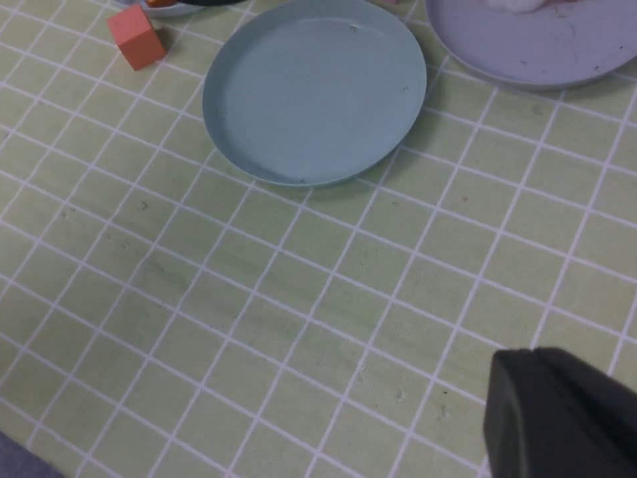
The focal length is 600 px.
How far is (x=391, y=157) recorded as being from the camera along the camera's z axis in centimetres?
48.2

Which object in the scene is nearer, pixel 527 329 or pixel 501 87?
pixel 527 329

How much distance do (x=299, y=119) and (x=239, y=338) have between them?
191 millimetres

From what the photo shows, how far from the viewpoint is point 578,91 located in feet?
1.577

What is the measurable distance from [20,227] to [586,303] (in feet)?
1.470

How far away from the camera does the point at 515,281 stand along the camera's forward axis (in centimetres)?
42.7

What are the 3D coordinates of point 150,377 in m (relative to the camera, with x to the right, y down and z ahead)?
(-0.123, 0.102, 0.436)

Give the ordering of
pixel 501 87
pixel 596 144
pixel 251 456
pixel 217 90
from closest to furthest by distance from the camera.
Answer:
1. pixel 251 456
2. pixel 596 144
3. pixel 501 87
4. pixel 217 90

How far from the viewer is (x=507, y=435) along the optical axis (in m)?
0.091

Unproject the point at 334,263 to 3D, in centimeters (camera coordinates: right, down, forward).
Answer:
(1.2, 1.9, 45.2)

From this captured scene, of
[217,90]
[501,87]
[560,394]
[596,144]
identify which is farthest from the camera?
[217,90]

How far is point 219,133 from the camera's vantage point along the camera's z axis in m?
0.509

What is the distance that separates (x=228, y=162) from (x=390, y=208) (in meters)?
0.142

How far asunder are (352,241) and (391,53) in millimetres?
172

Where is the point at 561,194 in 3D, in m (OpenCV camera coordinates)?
(0.176, -0.032, 0.448)

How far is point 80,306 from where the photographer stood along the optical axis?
468mm

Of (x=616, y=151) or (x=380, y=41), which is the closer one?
(x=616, y=151)

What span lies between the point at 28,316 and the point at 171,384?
0.452 feet

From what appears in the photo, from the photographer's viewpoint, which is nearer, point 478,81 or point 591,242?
point 591,242

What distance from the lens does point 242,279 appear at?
458 millimetres

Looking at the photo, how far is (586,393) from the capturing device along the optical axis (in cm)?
9.5

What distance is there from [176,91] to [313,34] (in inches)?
5.26

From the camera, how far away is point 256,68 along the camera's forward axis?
536mm
